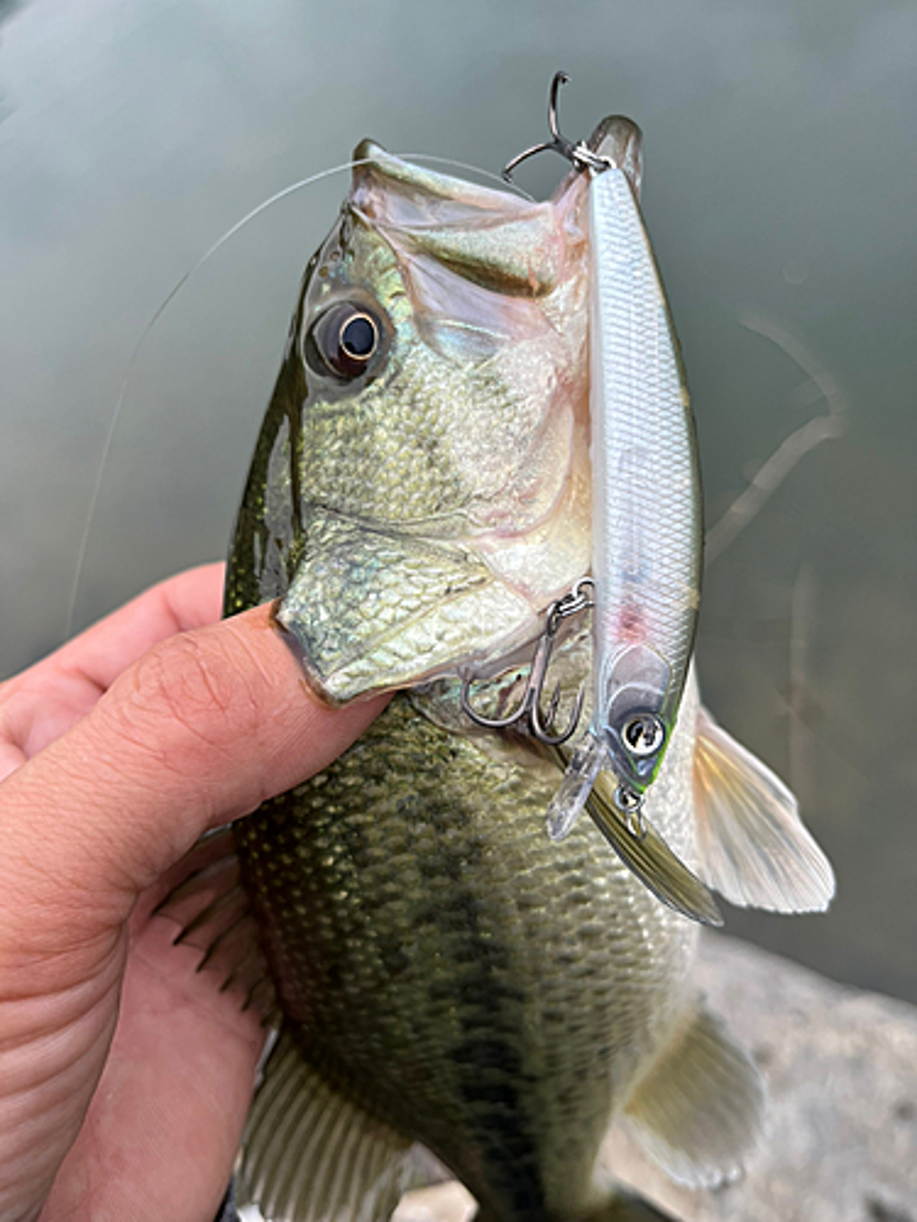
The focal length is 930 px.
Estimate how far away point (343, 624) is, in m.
0.161
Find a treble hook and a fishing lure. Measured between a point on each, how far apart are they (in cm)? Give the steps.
Treble hook: at (539, 680), depth ≈ 15.7 cm
Fishing lure: at (629, 499), depth ≈ 14.5 cm
Gap in the image plane ≈ 3.2 cm
Depth gap = 15.7 − 14.5 = 1.2 cm
Distance = √(gap in the image plane² + depth gap²) = √(3.2² + 1.2²) = 3.4 cm
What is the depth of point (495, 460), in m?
0.170
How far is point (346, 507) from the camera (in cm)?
17.6
